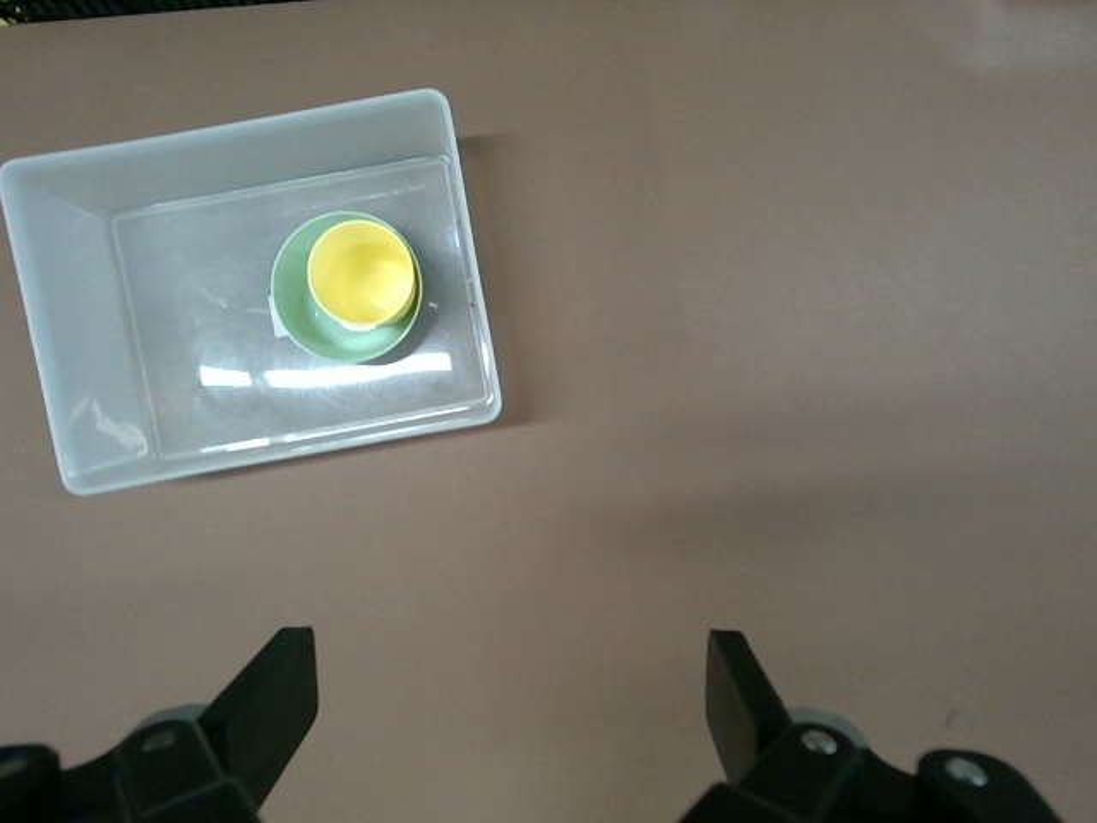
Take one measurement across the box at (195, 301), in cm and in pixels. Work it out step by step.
Real size ~ 33.0 cm
Edges: (30, 331), (474, 253)
Size in the image = sqrt((474 - 30)**2 + (331 - 253)**2) = 451 px
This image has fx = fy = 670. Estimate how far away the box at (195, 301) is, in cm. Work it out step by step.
Depth = focal length * real size / size in the image = 670 * 33.0 / 451 = 49.0 cm
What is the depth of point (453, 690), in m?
0.581
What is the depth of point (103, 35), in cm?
55.5
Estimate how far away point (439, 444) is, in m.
0.576
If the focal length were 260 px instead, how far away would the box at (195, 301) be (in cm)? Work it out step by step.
Depth = focal length * real size / size in the image = 260 * 33.0 / 451 = 19.0 cm
